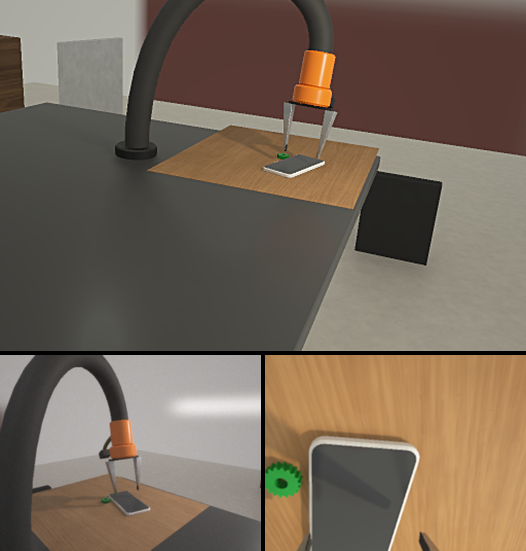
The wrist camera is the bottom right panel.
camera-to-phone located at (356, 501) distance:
6 inches
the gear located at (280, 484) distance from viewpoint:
5 inches
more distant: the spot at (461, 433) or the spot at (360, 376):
the spot at (461, 433)
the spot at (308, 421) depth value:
5 inches
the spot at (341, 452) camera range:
5 inches
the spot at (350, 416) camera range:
5 inches
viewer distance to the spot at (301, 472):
5 inches
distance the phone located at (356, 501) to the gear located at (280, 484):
2 inches
